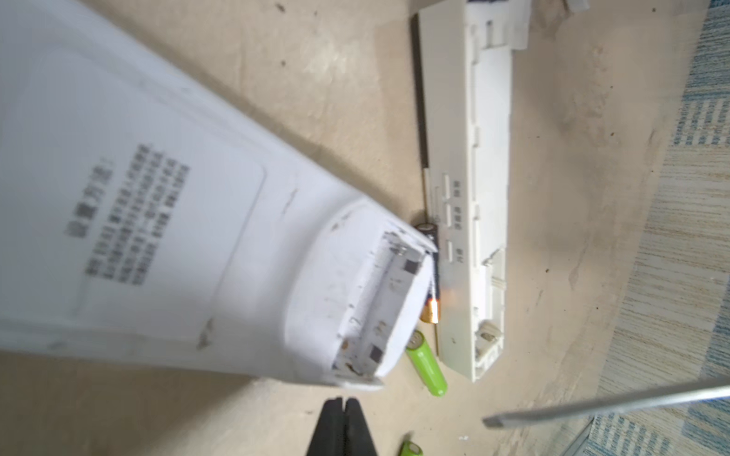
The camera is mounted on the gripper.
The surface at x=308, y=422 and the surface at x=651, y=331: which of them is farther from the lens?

The surface at x=651, y=331.

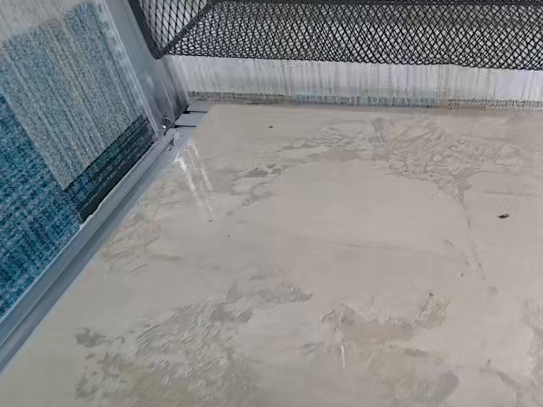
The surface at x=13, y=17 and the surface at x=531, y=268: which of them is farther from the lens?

The surface at x=13, y=17.

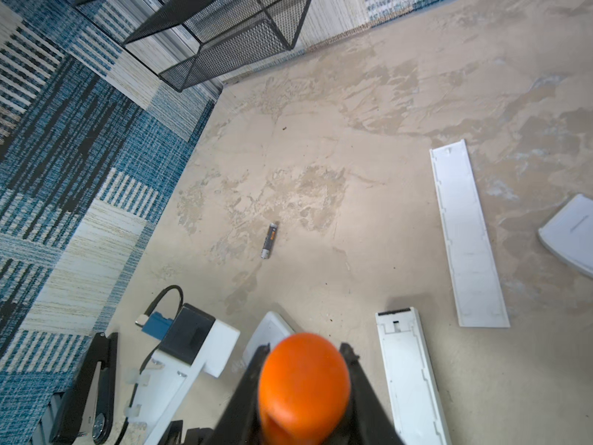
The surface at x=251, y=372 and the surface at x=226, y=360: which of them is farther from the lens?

The surface at x=226, y=360.

